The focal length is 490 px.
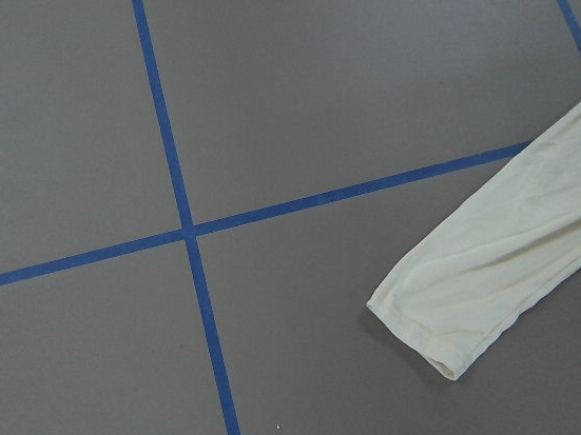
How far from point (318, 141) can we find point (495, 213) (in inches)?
6.49

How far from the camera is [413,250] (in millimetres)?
421

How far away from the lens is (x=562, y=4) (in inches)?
18.88

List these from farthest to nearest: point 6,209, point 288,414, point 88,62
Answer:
point 88,62, point 6,209, point 288,414

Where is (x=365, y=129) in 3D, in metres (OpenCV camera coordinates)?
(0.068, -0.081, 0.447)

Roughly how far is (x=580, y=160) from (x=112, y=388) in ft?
1.463

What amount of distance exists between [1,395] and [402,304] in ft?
1.094

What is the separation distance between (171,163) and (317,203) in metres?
0.135

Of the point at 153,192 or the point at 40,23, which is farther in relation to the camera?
the point at 40,23

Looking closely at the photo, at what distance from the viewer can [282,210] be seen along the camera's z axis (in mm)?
429

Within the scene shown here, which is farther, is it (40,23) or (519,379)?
(40,23)

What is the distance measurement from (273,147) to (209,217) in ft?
0.279

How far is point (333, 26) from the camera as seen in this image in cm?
46.7

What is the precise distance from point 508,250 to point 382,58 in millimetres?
207

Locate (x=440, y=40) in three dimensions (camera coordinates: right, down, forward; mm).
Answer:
(142, -168, 467)

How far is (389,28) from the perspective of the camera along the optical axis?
0.469m

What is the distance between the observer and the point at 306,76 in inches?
17.95

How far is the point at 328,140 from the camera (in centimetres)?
44.3

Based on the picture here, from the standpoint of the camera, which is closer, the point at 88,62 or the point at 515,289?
the point at 515,289

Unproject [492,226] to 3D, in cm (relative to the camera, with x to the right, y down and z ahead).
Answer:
(17.4, 0.8, 42.7)

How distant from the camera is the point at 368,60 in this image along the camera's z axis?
461 mm

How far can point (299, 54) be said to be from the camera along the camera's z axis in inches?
18.14

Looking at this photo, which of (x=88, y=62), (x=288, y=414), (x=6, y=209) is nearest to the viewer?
(x=288, y=414)
